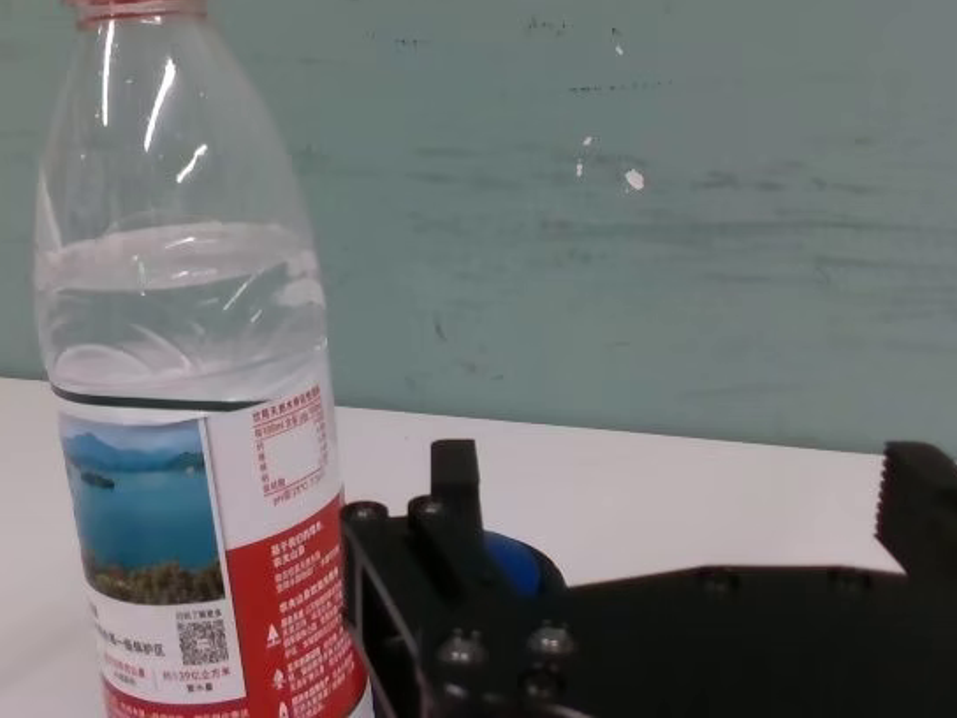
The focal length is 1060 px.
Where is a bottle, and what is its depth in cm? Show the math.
Pixel: (180, 291)
Endpoints: (39, 328), (322, 296)
Span in the image = √((322 - 39)² + (328 - 296)²) = 285 px
True span ≈ 6.1 cm
Depth = focal length × true span / span in the image = 1060 × 6.1 / 285 = 22.7 cm
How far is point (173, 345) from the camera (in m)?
0.219
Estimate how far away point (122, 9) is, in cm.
21.8
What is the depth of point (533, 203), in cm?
50.7
